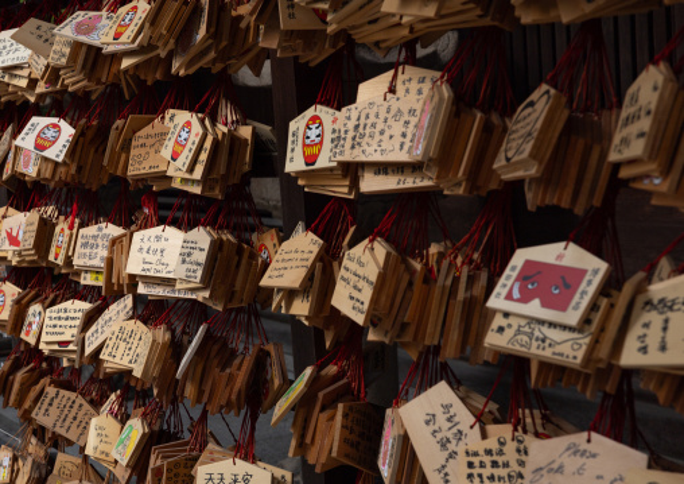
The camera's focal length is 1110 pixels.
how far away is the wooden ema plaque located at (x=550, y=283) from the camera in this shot 117.9 cm
